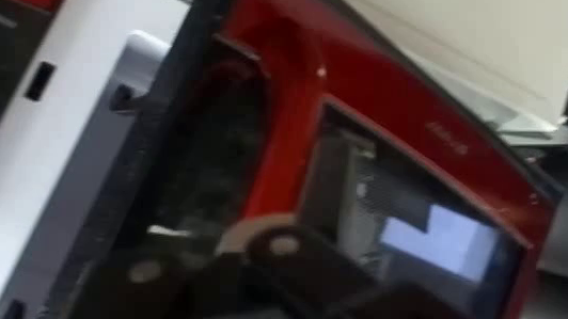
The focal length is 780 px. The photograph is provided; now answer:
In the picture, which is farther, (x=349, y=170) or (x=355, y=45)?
(x=355, y=45)

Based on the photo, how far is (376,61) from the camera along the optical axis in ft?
1.315

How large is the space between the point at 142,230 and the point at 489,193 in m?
0.295

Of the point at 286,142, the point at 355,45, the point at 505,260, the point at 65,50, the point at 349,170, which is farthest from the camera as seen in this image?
the point at 505,260

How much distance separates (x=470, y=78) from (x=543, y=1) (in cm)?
9.9

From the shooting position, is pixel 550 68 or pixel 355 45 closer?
pixel 355 45

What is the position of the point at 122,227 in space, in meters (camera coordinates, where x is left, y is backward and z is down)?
(0.061, -0.325, 0.026)

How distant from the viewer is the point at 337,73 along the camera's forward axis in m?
0.383

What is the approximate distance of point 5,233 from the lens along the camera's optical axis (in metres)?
0.468

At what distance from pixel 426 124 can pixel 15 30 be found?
23.0 cm

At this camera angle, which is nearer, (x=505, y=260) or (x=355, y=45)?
(x=355, y=45)

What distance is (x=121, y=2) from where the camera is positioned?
1.571ft

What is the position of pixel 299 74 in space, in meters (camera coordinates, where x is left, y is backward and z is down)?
(-0.006, -0.316, -0.034)

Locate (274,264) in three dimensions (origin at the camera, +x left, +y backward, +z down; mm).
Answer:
(1, -114, 14)

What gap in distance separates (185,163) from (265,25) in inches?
2.61

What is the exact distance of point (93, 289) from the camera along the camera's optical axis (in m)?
0.111

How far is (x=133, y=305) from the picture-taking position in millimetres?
107

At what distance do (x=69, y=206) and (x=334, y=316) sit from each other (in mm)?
409

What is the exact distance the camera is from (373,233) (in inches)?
18.25

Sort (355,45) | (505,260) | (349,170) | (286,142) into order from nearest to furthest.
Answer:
(349,170)
(286,142)
(355,45)
(505,260)

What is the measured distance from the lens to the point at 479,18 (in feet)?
1.899

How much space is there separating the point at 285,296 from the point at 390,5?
1.492 ft

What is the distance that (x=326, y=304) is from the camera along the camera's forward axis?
3.98 inches
